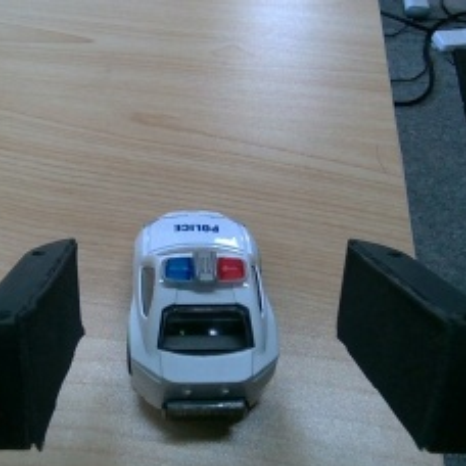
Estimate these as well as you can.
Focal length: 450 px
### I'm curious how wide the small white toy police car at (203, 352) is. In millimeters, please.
38 mm.

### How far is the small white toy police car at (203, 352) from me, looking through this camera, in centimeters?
11.1 cm.

